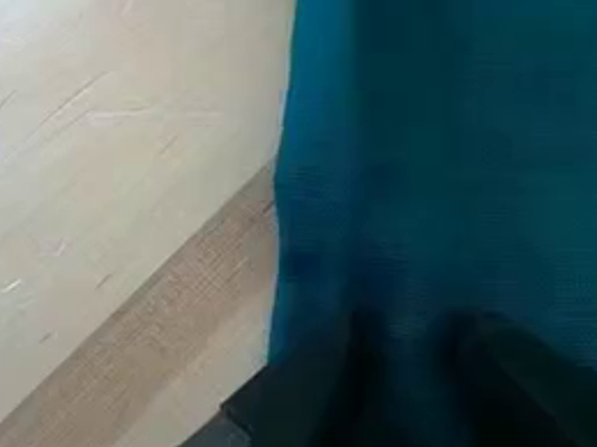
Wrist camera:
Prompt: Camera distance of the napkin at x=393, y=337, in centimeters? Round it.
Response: 11 cm.

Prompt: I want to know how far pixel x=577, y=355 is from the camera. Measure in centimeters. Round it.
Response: 11 cm.

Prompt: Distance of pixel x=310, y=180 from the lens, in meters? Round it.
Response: Roughly 0.12 m from the viewpoint.

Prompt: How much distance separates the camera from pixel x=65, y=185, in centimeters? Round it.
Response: Around 12 cm.

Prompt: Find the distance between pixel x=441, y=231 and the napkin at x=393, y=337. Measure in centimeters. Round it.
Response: I'd say 2 cm.

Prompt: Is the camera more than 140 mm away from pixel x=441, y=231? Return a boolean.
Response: False

